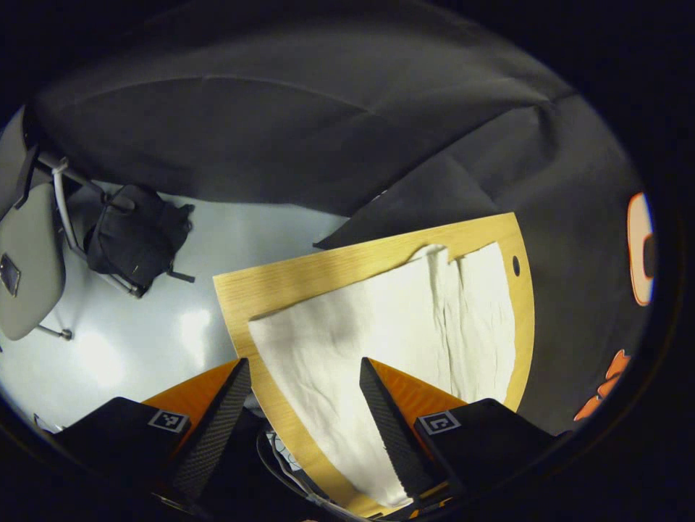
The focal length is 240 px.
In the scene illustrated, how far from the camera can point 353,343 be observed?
0.644ft

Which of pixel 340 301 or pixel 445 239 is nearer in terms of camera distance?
pixel 340 301

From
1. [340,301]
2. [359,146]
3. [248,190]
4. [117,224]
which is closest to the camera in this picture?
[340,301]

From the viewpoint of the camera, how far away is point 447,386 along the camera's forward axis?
0.833ft

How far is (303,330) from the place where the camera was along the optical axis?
0.580ft

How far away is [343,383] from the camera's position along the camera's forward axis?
0.594 feet

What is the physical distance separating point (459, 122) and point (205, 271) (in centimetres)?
90.8

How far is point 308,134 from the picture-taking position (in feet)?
1.44

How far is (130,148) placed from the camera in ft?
1.00

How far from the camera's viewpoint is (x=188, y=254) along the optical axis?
2.190 ft

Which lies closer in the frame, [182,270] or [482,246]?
[482,246]

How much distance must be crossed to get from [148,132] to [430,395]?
2.097 ft

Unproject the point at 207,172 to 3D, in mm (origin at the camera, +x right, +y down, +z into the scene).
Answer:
(-381, -291, 520)

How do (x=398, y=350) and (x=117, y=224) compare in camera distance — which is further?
(x=117, y=224)

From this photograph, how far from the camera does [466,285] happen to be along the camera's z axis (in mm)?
305

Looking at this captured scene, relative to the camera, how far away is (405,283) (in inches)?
9.38

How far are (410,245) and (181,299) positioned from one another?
0.75 meters

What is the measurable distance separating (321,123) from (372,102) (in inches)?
4.80

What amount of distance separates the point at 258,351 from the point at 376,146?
21.34 inches

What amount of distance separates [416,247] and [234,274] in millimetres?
210

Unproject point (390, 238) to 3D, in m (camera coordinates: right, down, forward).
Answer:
(0.049, -0.029, 0.259)

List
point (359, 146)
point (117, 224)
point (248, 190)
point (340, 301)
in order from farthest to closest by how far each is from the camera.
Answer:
point (248, 190)
point (359, 146)
point (117, 224)
point (340, 301)

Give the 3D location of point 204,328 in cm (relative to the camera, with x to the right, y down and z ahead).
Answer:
(-48.7, 26.8, 66.0)
